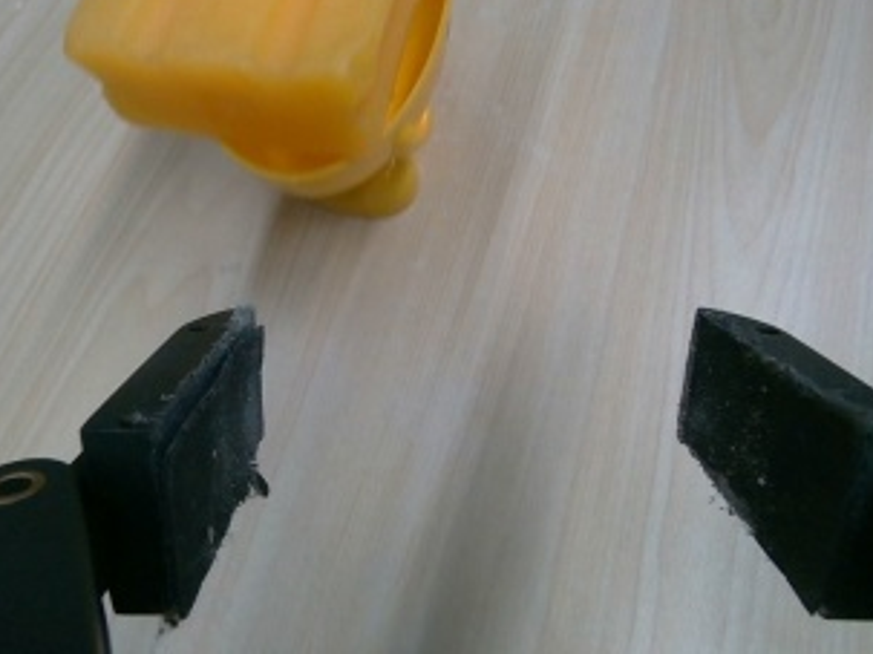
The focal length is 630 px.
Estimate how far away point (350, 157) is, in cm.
15.3
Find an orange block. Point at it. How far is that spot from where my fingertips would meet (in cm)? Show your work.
Where the fingertips would meet: pixel (471, 350), depth ≈ 11.4 cm
Orange block: pixel (269, 61), depth ≈ 13.2 cm
Ahead = object depth - fingertip depth = 13.2 - 11.4 = 1.8 cm
Right of the fingertips ≈ -4.1 cm
Down from the fingertips ≈ -6.0 cm
Total distance = √(ahead² + right² + down²) = √(1.8² + (-4.1)² + (-6.0)²) = 7.5 cm
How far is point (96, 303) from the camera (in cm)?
20.8
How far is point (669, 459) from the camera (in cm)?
17.8
